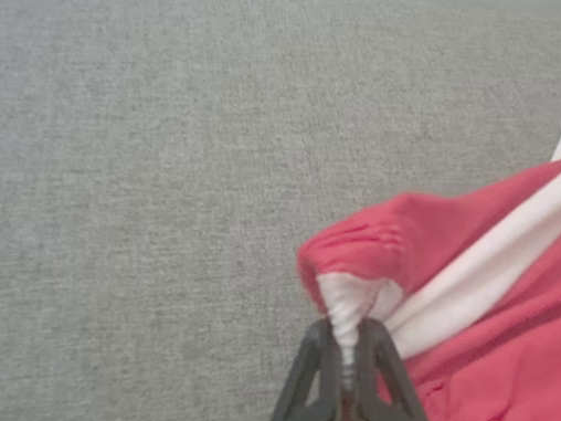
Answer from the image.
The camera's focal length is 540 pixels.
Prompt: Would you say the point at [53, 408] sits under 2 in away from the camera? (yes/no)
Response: No.

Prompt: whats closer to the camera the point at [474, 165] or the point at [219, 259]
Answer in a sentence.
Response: Of the point at [474, 165] and the point at [219, 259], nearest the camera position is the point at [219, 259].

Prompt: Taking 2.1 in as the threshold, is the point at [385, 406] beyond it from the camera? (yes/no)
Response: Yes.

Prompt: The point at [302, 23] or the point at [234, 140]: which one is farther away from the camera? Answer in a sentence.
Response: As for the point at [302, 23] and the point at [234, 140], the farther away is the point at [302, 23].

